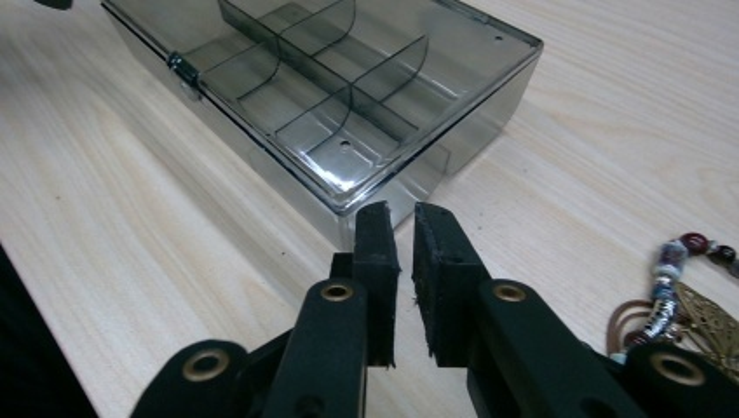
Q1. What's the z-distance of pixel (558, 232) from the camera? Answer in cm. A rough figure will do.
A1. It's roughly 17 cm from the lens.

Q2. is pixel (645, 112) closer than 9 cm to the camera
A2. no

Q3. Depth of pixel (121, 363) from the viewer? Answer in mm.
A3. 141 mm from the camera.

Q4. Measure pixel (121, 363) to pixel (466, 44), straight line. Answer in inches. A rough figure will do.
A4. Close to 8 in.

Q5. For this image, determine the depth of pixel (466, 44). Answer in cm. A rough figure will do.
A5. Depth: 19 cm.

